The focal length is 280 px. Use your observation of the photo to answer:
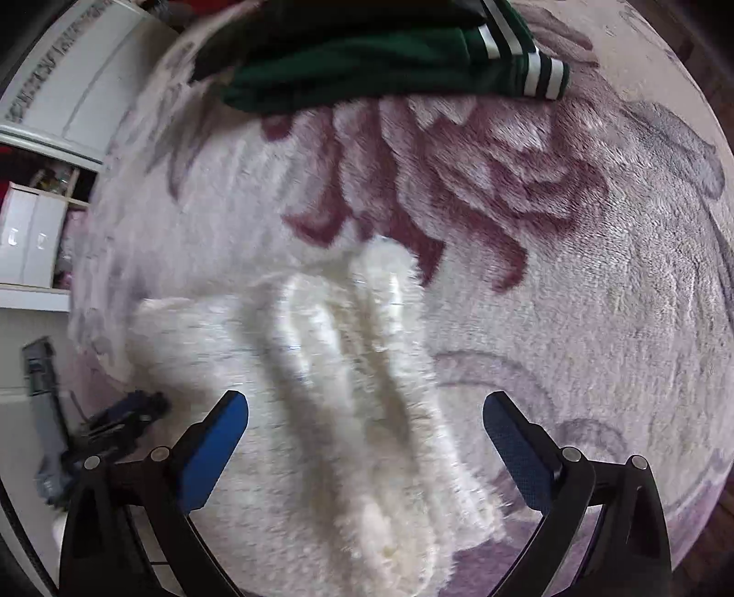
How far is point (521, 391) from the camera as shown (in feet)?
0.70

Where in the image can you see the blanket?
(574, 276)

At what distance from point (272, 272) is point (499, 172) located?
0.25m

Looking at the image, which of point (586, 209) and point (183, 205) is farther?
point (183, 205)

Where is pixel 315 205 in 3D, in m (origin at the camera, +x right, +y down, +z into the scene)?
(-0.049, -0.106, 0.270)

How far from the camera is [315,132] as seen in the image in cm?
27.4

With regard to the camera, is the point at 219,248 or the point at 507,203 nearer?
the point at 507,203

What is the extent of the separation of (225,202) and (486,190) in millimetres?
302

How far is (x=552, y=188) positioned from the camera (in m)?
0.21

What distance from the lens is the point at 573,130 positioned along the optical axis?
0.19 meters

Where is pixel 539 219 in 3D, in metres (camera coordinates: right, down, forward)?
(0.160, -0.083, 0.211)

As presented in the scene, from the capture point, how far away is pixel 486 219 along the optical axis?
22.6cm

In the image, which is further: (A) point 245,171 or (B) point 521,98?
(A) point 245,171

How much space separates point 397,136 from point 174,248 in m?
0.34

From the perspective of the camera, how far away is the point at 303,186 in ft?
0.90

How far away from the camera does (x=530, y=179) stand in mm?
213

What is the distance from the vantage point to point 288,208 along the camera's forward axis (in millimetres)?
279

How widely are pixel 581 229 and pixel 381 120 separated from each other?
233mm
